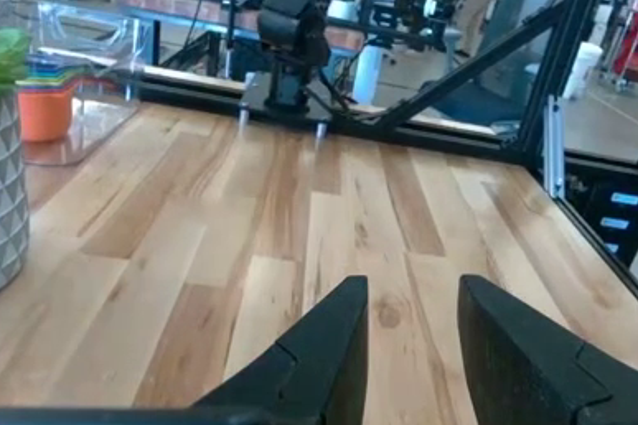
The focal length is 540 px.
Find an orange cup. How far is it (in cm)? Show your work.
Pixel: (46, 107)
Edges: (45, 91), (49, 140)
Apparent size = sqrt((49 - 45)**2 + (140 - 91)**2) = 49 px
Physical size ~ 5.1 cm
Depth = focal length * physical size / apparent size = 540 * 5.1 / 49 = 56.2 cm
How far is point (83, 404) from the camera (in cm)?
28.1
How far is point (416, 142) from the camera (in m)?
0.778
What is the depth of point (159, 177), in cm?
53.4
